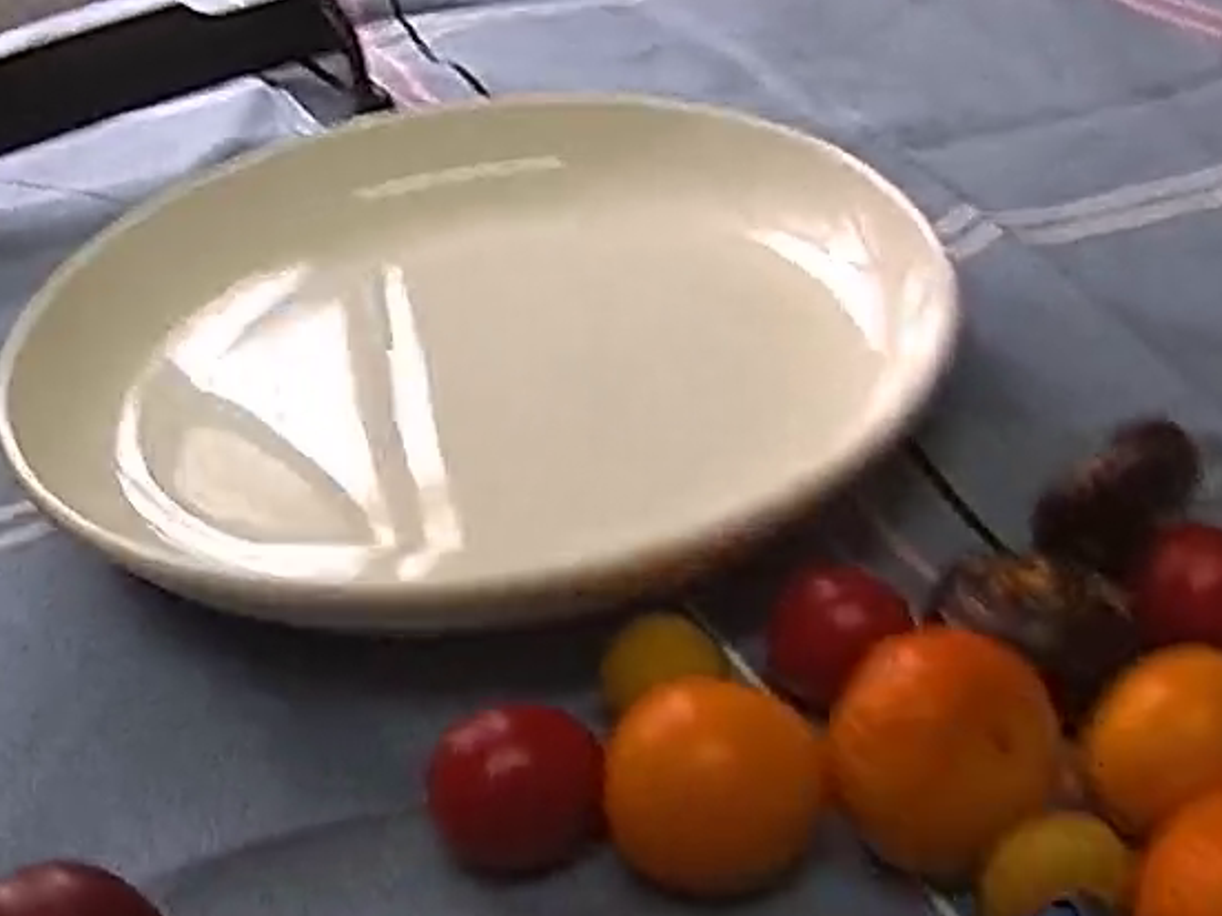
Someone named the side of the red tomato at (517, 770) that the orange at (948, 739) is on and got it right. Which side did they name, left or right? Right.
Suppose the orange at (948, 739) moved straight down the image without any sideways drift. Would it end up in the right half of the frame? Yes.
